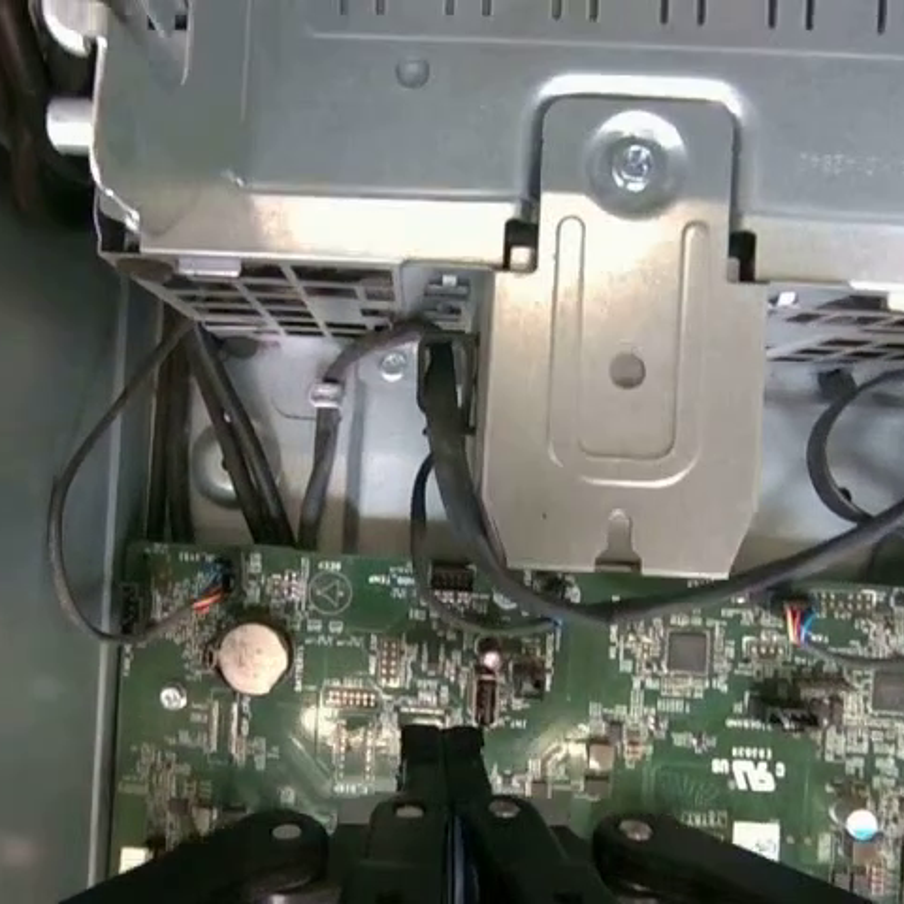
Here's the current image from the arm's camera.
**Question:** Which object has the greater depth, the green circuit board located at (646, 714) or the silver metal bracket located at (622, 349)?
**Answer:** The green circuit board.

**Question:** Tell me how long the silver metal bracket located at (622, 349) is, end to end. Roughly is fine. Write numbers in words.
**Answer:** Eight centimetres.

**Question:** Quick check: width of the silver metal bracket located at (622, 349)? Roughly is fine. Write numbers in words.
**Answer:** Five centimetres.

